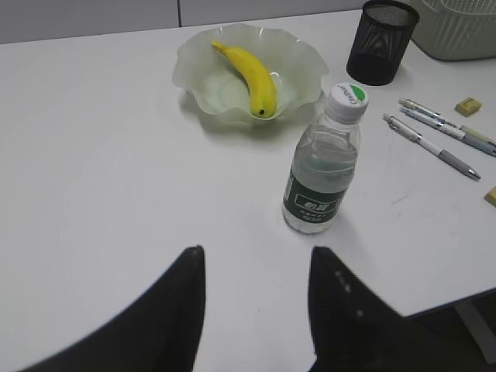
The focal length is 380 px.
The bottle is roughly 55 mm across.
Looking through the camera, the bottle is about 329 mm away.
